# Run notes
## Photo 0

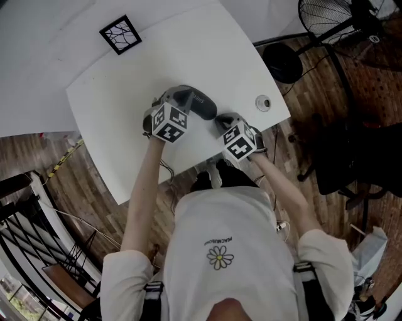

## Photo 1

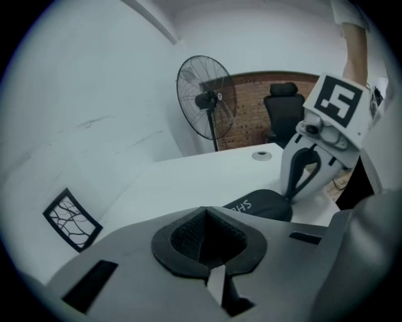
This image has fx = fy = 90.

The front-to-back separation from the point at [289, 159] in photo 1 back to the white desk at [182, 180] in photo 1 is 15.8 centimeters.
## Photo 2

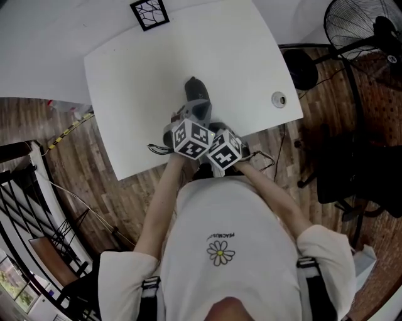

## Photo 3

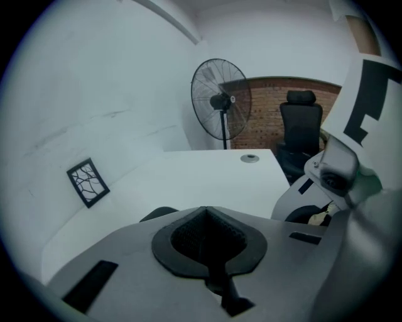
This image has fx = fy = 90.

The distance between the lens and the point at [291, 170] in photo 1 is 12.1 centimeters.
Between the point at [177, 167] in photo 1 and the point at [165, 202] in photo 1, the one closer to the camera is the point at [165, 202] in photo 1.
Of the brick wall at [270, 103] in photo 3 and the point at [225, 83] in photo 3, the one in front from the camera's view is the point at [225, 83] in photo 3.
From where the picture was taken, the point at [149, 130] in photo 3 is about 49.4 centimeters away.
